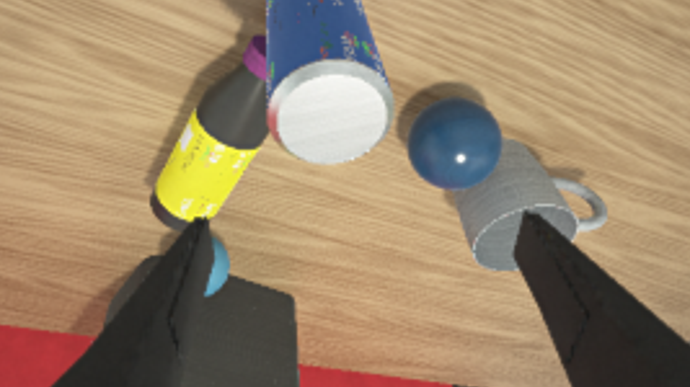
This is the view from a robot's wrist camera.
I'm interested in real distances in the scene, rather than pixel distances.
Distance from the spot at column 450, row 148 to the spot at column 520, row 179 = 7.3 centimeters
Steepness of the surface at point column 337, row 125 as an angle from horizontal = 0 degrees
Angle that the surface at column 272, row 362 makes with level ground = 90 degrees
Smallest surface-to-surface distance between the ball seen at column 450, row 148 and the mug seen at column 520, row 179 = 0.8 centimeters
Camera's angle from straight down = 46 degrees
